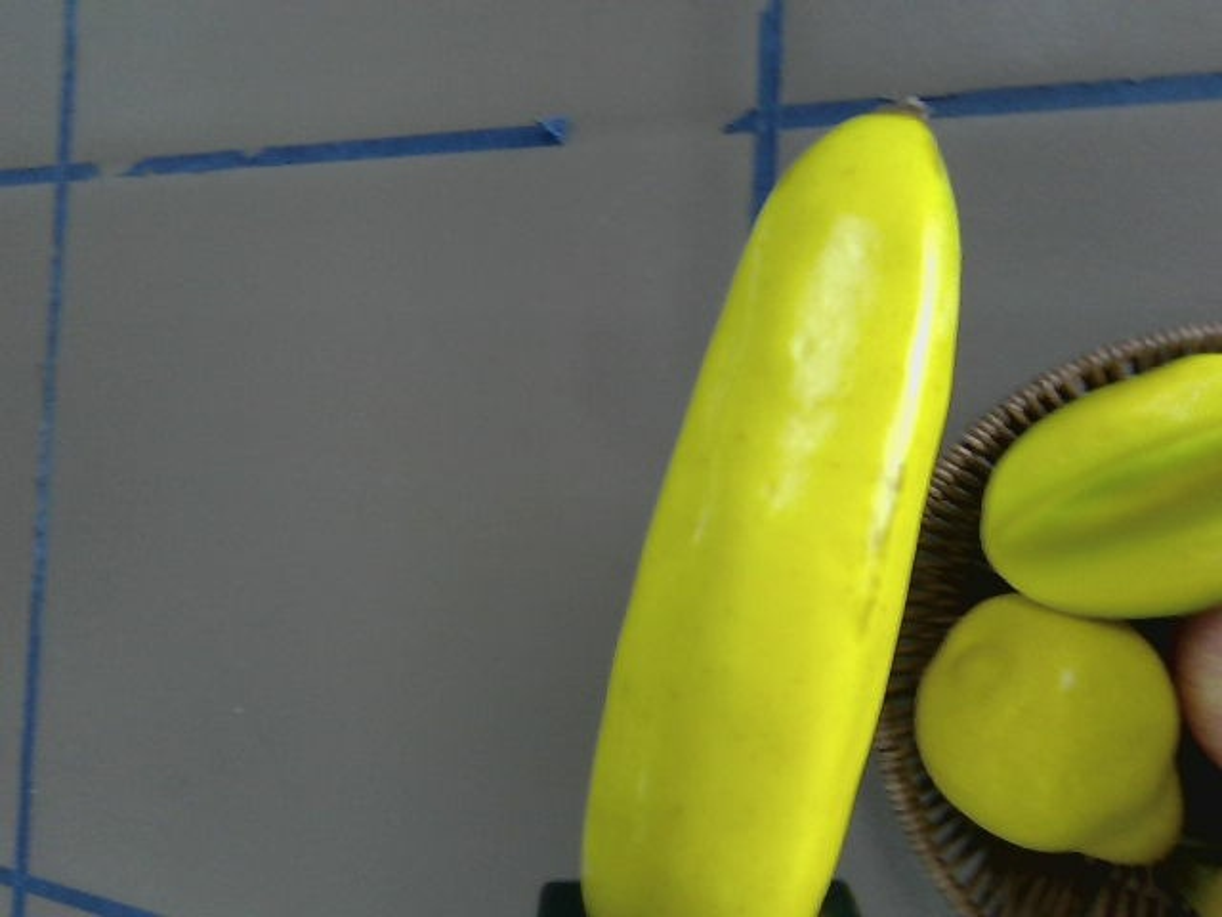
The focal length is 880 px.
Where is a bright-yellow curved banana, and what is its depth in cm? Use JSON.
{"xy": [757, 640], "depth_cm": 11.6}
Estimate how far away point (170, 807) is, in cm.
46.1
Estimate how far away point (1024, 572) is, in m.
0.272
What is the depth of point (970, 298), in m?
0.339
